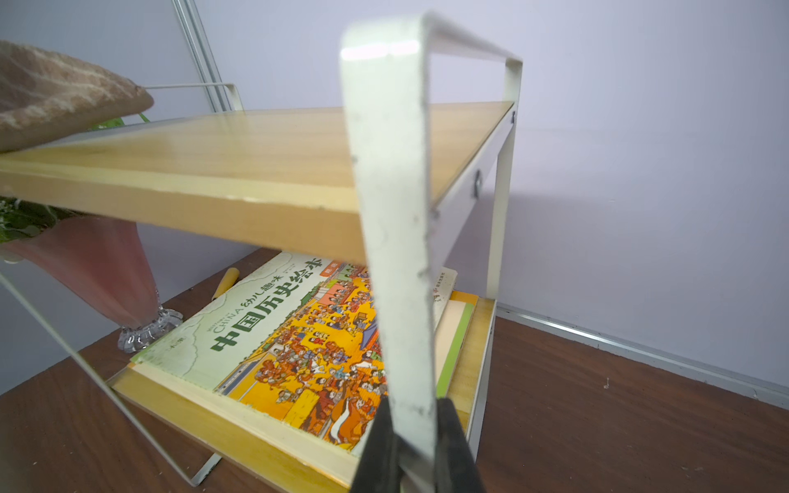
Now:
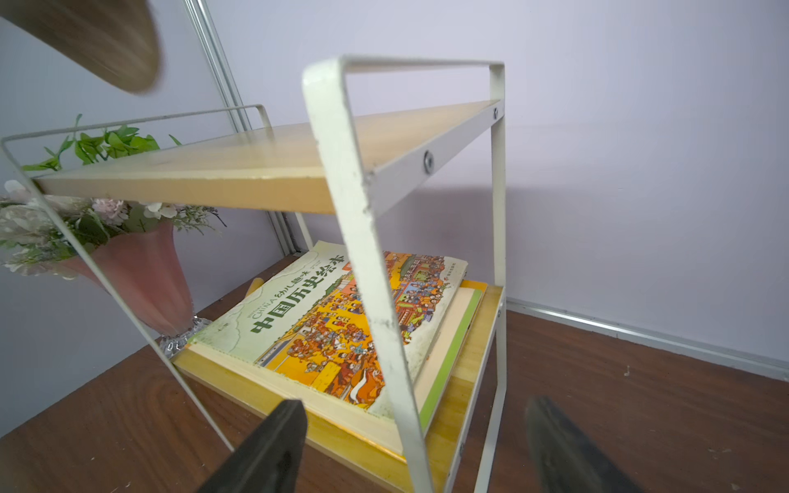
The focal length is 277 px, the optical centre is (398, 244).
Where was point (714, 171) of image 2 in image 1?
[709, 191]
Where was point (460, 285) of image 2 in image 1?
[450, 297]
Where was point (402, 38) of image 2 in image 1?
hidden
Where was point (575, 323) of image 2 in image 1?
[557, 331]
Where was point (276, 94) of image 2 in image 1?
[258, 71]
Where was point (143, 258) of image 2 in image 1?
[99, 245]
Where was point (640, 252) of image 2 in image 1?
[628, 265]
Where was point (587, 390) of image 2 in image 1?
[568, 402]
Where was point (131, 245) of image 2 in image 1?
[84, 231]
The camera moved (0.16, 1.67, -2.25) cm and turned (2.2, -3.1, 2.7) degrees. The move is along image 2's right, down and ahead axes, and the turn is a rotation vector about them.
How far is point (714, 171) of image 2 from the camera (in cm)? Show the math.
Same point in image 1: (709, 191)
Lens distortion: small
With the camera's turn undone = (709, 191) rotated by (-2.2, 3.1, -2.7) degrees = (740, 183)
Shift in x = 740 − 714 = 26 px
Pixels from centre = 740 − 398 = 342 px
Depth = (focal length × move right − pixels from centre × move ahead) ÷ shift = (277 × 0.16 − 342 × (-2.25)) ÷ 26 = (44.32 − (-769.5)) ÷ 26 = 813.82 ÷ 26 = 31.3 cm
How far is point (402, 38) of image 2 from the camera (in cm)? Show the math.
Same point in image 1: hidden, so can't triangulate
Depth by eye ≈ 42.2 cm
